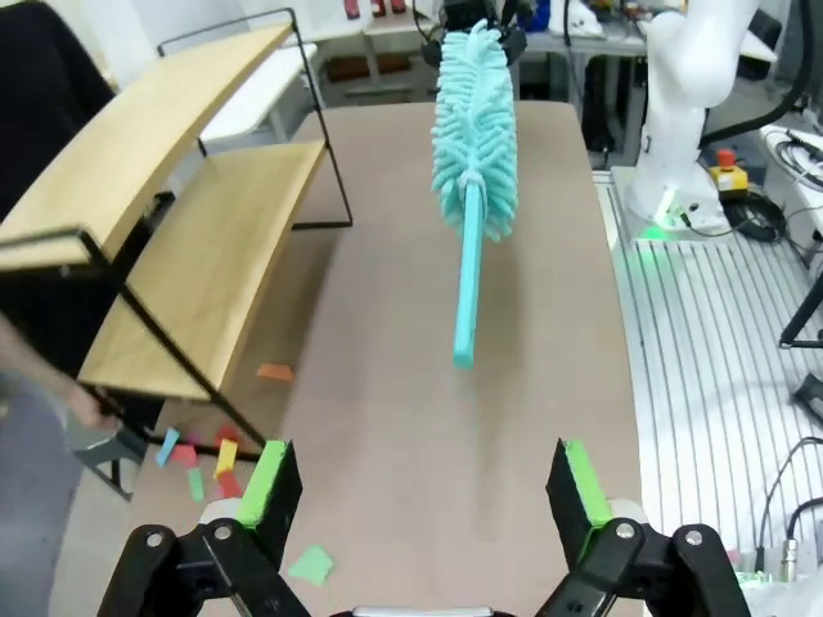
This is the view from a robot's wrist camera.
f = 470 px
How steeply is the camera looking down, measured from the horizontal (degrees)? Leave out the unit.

51

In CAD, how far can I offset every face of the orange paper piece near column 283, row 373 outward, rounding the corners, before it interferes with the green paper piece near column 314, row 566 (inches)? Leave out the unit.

8.3

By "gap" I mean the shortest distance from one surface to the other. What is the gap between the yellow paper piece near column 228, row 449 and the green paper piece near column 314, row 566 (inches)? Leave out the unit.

5.5

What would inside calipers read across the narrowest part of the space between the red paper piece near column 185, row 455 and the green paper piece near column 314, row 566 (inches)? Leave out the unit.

7.1

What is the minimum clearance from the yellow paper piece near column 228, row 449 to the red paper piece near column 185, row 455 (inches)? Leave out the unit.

1.2

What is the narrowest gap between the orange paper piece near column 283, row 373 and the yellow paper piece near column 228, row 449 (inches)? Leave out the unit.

3.9

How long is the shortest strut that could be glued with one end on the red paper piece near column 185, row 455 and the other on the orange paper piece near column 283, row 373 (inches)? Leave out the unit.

5.0

